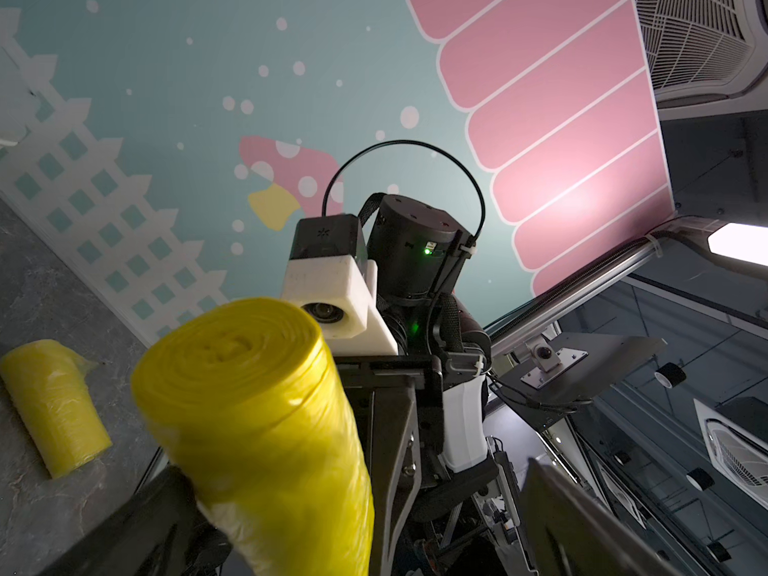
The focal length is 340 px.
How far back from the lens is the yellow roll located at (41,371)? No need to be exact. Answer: approximately 34 centimeters
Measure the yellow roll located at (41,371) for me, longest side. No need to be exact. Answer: approximately 12 centimeters
